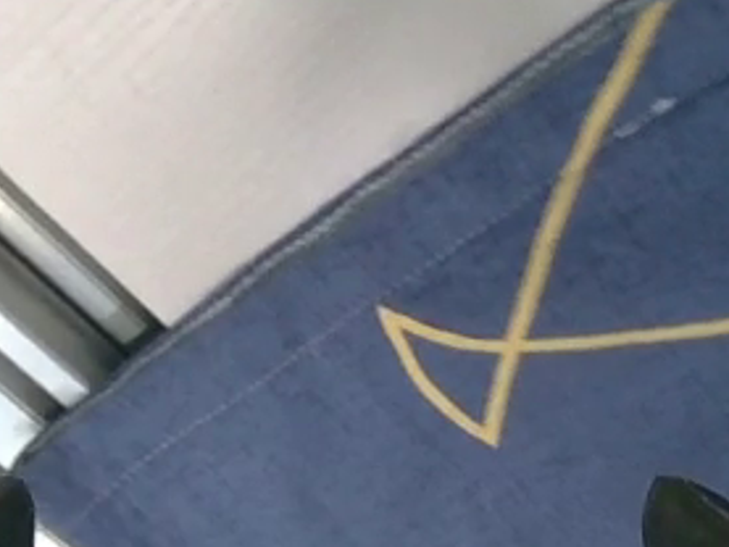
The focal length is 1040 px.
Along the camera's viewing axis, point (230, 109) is 22.4 centimeters out.
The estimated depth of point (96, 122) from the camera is 22.8 centimeters.
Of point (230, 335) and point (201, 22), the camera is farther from point (230, 335).
